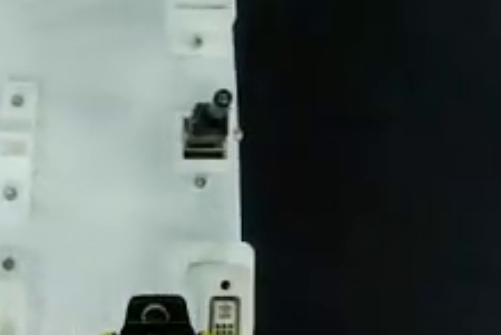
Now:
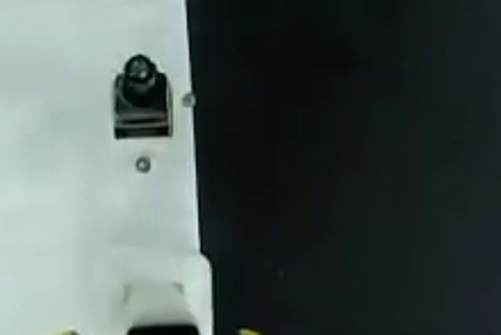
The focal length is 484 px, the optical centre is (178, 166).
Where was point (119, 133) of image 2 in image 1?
[185, 154]
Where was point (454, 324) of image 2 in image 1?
[451, 328]
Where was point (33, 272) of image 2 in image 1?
[109, 264]
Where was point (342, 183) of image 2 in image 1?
[356, 206]
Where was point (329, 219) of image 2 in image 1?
[345, 234]
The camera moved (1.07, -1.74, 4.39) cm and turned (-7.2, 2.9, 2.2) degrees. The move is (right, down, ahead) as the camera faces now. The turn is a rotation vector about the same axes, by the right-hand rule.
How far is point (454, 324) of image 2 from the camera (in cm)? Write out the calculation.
In image 1: (451, 328)
Lens distortion: too large to triangulate
Depth by eye ≈ 16.6 cm
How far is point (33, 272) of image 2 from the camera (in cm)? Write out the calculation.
In image 1: (109, 264)
Lens distortion: too large to triangulate
Depth by eye ≈ 14.7 cm
